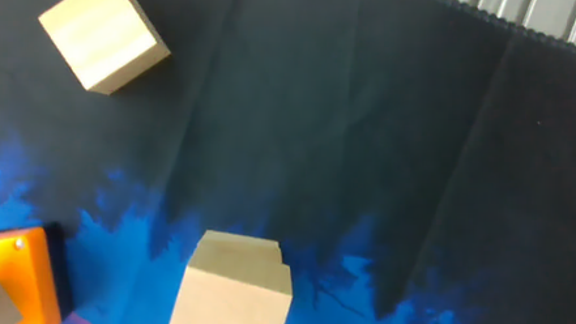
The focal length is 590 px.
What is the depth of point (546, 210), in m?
0.487
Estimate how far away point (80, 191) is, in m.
0.487
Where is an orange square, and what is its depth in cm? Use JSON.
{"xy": [12, 251], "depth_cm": 42.8}
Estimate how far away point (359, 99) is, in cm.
48.0
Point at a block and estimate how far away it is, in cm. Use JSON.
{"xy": [110, 46], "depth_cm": 41.8}
